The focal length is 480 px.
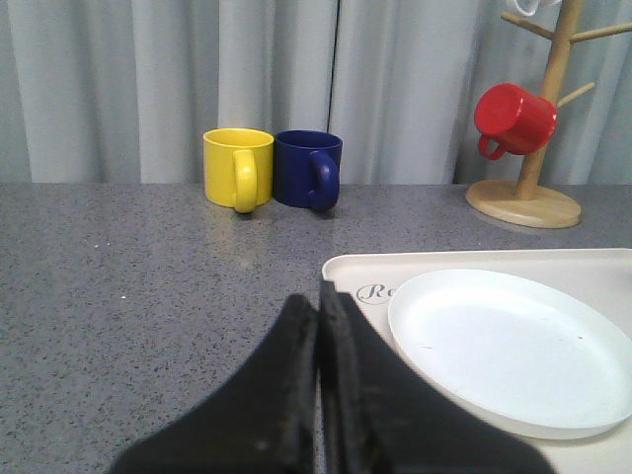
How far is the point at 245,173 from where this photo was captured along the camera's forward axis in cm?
55.6

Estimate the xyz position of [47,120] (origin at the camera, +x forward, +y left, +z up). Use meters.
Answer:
(0.619, 0.341, 0.119)

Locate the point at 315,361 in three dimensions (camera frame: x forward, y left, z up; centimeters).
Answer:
(10.6, 0.0, -3.2)

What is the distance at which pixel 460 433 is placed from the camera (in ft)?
0.20

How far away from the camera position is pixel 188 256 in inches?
19.37

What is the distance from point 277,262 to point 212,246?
0.07 meters

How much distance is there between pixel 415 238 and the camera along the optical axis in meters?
0.56

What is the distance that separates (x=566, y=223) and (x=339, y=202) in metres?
0.29

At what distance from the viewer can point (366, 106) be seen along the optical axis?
680 mm

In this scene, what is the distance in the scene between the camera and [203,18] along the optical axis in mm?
621

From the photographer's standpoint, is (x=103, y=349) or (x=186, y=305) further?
(x=186, y=305)

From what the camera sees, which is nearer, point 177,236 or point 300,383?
point 300,383

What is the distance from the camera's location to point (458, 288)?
0.45m

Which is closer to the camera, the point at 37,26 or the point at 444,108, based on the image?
the point at 37,26

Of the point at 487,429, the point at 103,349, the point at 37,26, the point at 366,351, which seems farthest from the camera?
the point at 37,26

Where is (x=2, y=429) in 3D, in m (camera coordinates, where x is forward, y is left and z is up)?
(0.288, 0.187, -0.127)

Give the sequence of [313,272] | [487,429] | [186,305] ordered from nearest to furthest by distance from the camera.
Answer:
[487,429]
[186,305]
[313,272]

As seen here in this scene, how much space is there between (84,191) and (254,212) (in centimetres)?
22.8

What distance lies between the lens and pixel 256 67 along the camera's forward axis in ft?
2.08

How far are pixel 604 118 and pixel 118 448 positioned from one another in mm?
772

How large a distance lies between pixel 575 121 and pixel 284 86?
1.456ft

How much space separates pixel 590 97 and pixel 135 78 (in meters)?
0.64

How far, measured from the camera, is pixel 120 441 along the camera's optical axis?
28.6cm
